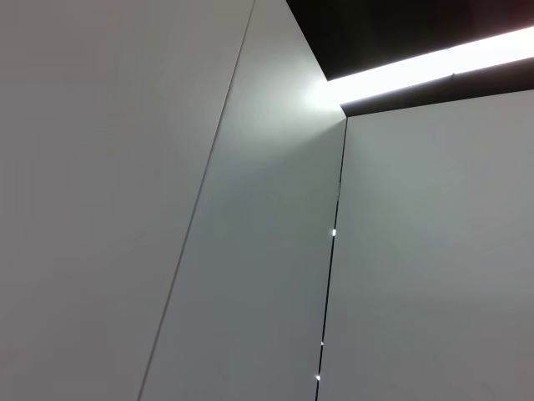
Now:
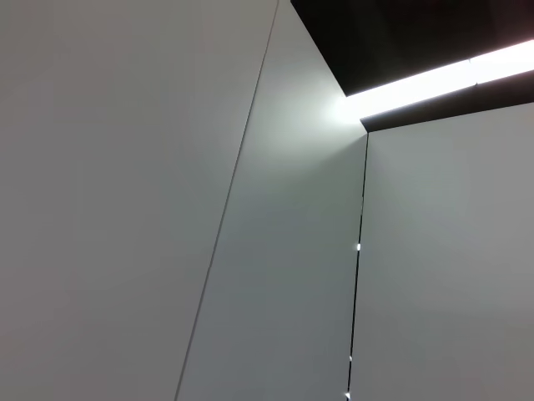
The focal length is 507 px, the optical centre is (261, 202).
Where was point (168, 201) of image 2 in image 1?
[142, 182]
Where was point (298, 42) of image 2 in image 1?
[279, 23]
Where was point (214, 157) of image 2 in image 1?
[190, 138]
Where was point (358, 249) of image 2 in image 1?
[333, 234]
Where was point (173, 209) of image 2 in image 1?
[146, 190]
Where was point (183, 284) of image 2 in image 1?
[155, 267]
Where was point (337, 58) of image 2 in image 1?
[318, 42]
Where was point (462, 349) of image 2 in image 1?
[431, 336]
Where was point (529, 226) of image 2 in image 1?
[501, 217]
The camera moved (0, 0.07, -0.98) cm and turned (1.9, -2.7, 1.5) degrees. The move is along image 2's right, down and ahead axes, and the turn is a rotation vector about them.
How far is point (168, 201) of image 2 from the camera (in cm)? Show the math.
Same point in image 1: (142, 182)
Lens distortion: small
With the camera's turn undone = (142, 182) rotated by (-1.9, 2.7, -1.5) degrees = (167, 202)
Parallax in x = 167 - 168 = -1 px, too small to triangulate
Depth by eye ≈ 52.7 cm
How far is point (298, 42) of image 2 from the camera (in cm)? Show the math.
Same point in image 1: (279, 23)
Lens distortion: small
With the camera's turn undone = (279, 23) rotated by (-1.9, 2.7, -1.5) degrees = (298, 41)
Parallax in y = 41 - 42 = -1 px, too small to triangulate
Depth by eye ≈ 89.7 cm
